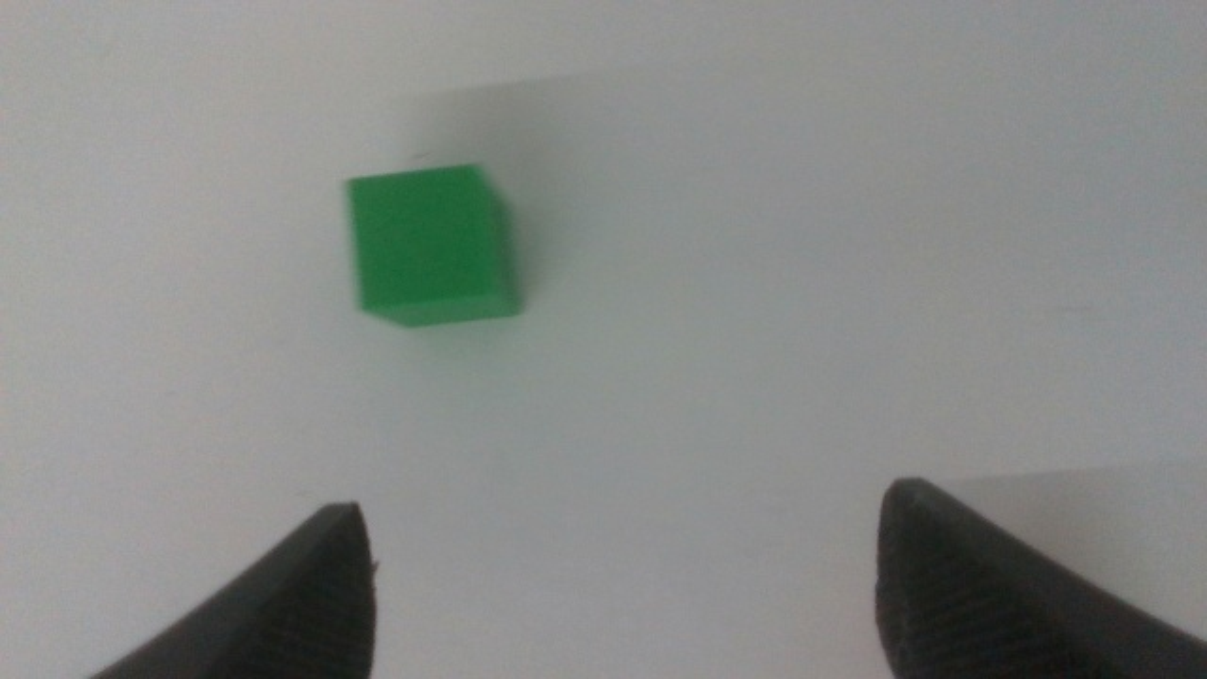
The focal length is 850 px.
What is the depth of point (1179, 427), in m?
0.31
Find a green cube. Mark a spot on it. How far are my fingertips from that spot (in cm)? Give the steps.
Where the fingertips would meet: at (631, 562), depth ≈ 11.9 cm
Green cube: at (429, 214), depth ≈ 27.8 cm
Forward = object depth - fingertip depth = 27.8 - 11.9 = 15.9 cm
Right of the fingertips ≈ -6.0 cm
Down from the fingertips ≈ -7.2 cm
Straight-line distance = √(forward² + right² + down²) = √(15.9² + (-6.0)² + (-7.2)²) = 18.5 cm
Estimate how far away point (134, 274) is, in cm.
34.9
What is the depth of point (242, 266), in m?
0.35
